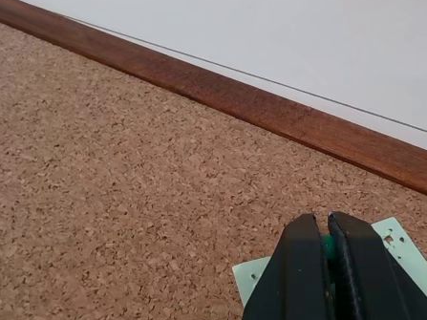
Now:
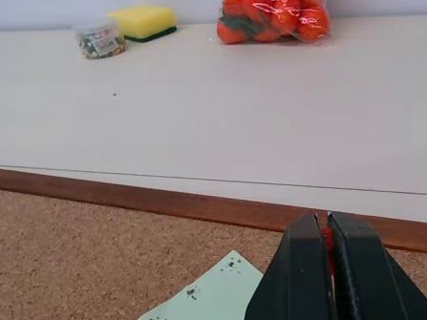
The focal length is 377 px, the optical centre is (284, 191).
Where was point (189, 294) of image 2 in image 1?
hidden
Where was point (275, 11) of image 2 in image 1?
out of view
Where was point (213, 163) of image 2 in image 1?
[312, 63]
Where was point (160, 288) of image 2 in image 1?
[234, 240]
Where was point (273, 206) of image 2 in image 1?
[412, 150]
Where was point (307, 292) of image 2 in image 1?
on the gripper
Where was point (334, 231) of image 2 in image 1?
on the gripper
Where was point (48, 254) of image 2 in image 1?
[75, 141]
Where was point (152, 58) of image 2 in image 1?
out of view
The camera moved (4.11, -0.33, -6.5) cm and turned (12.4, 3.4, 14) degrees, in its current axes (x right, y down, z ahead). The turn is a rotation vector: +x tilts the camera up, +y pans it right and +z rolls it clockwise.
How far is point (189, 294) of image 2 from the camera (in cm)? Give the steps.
In image 1: hidden, so can't triangulate
Depth by eye ≈ 15.9 cm
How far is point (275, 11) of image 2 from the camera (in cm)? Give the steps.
In image 1: out of view, so can't triangulate
Depth by eye ≈ 43.3 cm
